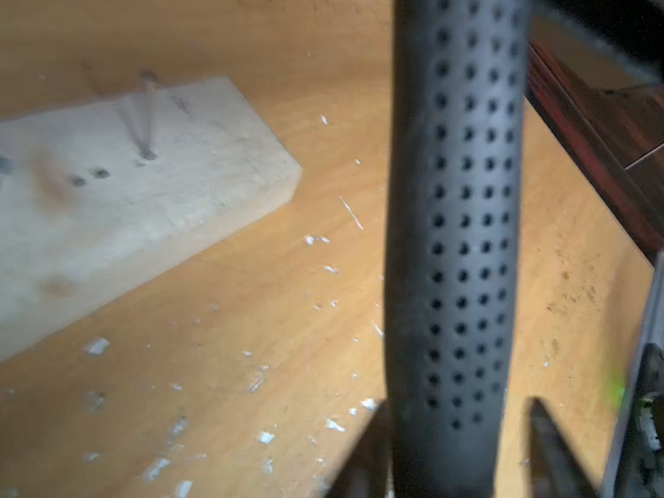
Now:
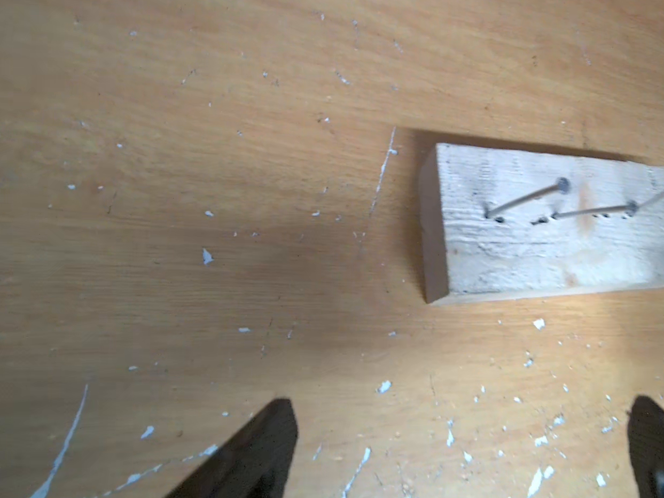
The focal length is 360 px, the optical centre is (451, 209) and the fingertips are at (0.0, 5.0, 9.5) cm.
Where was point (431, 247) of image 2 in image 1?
out of view
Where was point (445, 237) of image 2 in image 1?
out of view
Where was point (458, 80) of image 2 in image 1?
out of view
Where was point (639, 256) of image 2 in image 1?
[181, 198]
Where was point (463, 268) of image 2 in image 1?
out of view
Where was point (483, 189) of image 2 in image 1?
out of view
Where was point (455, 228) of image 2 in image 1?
out of view
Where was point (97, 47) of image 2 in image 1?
out of view
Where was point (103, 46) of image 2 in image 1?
out of view
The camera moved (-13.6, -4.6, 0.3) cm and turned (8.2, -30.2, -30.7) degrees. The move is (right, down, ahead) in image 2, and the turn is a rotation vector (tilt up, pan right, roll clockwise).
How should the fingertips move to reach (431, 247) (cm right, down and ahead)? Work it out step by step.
In image 1: out of view, so can't triangulate
Depth by eye ~ 20.0 cm
Right of the camera = (x - centre x) * depth / focal length = (431 - 451) * 20.0 / 360 = -1.1 cm
Down from the camera = (y - centre y) * depth / focal length = (247 - 209) * 20.0 / 360 = 2.1 cm
From the fingertips = (right, down, depth) - fingertips = (-1.1, 2.1, 20.0) - (0.0, 5.0, 9.5) = (-1.1, -2.9, 10.5) cm
Between the fingers? no
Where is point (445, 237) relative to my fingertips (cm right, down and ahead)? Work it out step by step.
In image 1: out of view, so can't triangulate
Depth by eye ~ 18.2 cm
Right of the camera = (x - centre x) * depth / focal length = (445 - 451) * 18.2 / 360 = -0.3 cm
Down from the camera = (y - centre y) * depth / focal length = (237 - 209) * 18.2 / 360 = 1.4 cm
From the fingertips = (right, down, depth) - fingertips = (-0.3, 1.4, 18.2) - (0.0, 5.0, 9.5) = (-0.3, -3.6, 8.7) cm
Between the fingers? no
